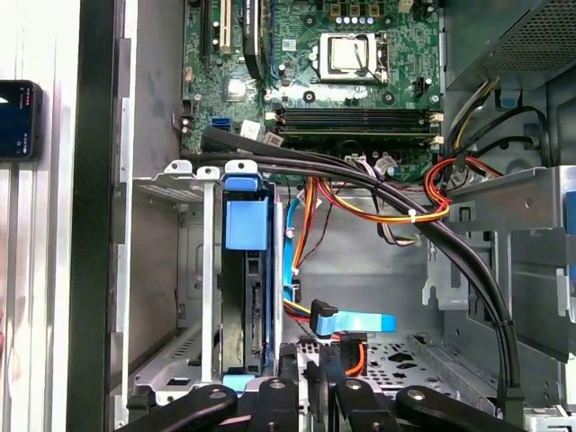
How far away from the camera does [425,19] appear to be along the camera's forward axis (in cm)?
33.8

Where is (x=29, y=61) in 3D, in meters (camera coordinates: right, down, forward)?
(-0.263, -0.161, 0.357)

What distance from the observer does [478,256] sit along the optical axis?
0.22 metres

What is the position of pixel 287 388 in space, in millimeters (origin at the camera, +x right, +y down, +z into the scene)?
(0, 51, 108)

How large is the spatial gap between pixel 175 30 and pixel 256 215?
22.7cm

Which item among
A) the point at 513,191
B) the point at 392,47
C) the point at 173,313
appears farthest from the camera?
the point at 392,47

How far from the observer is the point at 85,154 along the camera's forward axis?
0.18 meters

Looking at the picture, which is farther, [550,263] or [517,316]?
[517,316]

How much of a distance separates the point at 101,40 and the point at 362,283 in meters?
0.28

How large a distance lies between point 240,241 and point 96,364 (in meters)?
0.09

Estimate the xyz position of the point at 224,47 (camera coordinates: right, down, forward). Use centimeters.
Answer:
(-5.9, -15.9, 32.5)

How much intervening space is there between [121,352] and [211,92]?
0.803 feet

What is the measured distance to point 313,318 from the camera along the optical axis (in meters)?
0.16

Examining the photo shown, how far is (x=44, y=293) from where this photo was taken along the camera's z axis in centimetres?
34.7

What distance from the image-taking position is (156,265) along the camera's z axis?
281 millimetres

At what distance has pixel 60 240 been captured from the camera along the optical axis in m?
0.35

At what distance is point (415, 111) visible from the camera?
1.076 ft

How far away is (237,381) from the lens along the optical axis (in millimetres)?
182

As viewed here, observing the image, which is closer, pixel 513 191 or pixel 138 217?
pixel 513 191

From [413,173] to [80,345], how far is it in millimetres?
290

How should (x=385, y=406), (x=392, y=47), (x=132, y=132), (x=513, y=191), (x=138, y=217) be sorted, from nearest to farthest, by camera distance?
(x=385, y=406) < (x=132, y=132) < (x=513, y=191) < (x=138, y=217) < (x=392, y=47)

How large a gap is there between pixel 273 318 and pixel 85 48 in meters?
0.17

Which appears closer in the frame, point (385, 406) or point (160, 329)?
point (385, 406)
